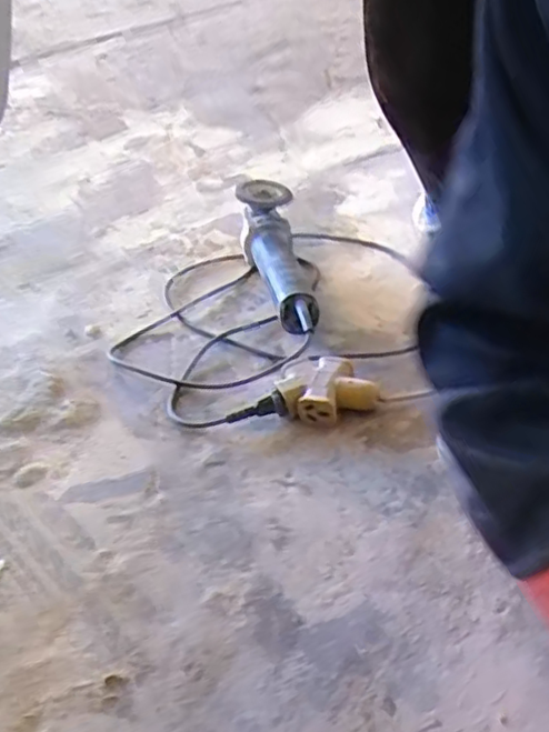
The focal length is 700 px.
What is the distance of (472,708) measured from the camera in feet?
1.69

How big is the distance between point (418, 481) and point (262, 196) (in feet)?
1.91

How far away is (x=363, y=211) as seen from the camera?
1269 millimetres

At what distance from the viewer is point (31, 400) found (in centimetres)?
93.4

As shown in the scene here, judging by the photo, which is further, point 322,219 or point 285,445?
point 322,219

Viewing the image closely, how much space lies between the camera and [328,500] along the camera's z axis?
0.72 m

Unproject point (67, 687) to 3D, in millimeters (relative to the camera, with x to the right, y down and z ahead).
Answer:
(-176, 274, 593)

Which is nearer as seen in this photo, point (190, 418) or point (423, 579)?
point (423, 579)

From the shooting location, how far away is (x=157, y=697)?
22.49 inches

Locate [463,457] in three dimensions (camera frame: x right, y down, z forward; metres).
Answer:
(0.088, 0.042, 0.318)

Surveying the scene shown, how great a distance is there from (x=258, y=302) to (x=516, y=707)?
0.69m

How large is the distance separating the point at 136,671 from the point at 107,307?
2.088 ft

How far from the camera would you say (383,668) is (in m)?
0.56

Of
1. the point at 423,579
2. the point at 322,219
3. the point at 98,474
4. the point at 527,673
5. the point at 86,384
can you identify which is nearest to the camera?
the point at 527,673

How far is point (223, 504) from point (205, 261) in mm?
560

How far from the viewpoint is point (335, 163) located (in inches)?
59.83

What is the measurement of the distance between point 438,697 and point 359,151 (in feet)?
3.88

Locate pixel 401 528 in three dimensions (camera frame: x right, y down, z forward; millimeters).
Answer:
(125, 160, 674)

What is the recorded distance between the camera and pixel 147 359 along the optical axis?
0.97m

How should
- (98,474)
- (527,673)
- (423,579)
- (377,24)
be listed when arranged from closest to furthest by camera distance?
(377,24), (527,673), (423,579), (98,474)

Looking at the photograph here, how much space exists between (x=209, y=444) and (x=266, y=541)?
161 millimetres

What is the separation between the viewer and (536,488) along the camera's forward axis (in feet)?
1.00

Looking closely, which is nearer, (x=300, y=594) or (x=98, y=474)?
(x=300, y=594)
